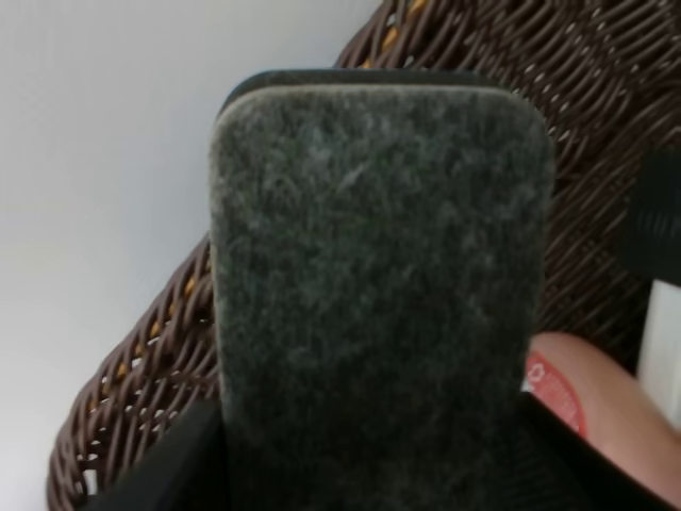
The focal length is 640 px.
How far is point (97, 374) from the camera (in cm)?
22.6
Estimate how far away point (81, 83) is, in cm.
19.6
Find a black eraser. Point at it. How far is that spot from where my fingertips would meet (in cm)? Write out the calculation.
Where the fingertips would meet: at (364, 417), depth ≈ 12.4 cm
Black eraser: at (378, 287), depth ≈ 10.2 cm
Forward = object depth - fingertip depth = 10.2 - 12.4 = -2.2 cm
Right of the fingertips ≈ 0.2 cm
Down from the fingertips ≈ -2.6 cm
Distance = sqrt(forward^2 + right^2 + down^2) = sqrt((-2.2)^2 + 0.2^2 + (-2.6)^2) = 3.4 cm
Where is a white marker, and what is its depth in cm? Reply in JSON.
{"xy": [662, 345], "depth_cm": 19.1}
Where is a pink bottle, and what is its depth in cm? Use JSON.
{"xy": [595, 398], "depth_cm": 17.8}
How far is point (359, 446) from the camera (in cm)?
11.3
